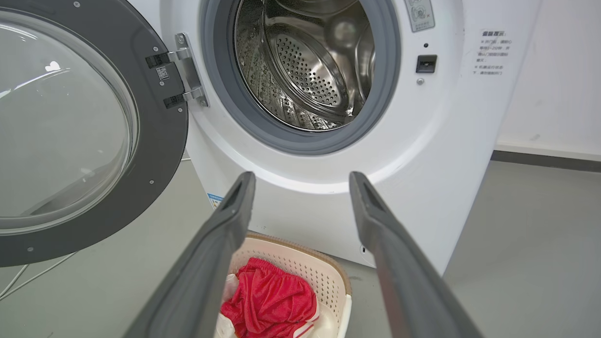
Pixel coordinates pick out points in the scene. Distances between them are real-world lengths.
[INFO] point-to-point distance the spot at [261, 167]–the spot at [37, 25]: 16.1 in.
[INFO] the spot at [237, 329] distance from viewpoint: 18.1 in.
[INFO] depth to the spot at [261, 167]: 21.4 in.
[INFO] the spot at [509, 290] or the spot at [565, 140] farther away: The spot at [565, 140].
[INFO] viewer distance to the spot at [37, 25]: 11.3 in.
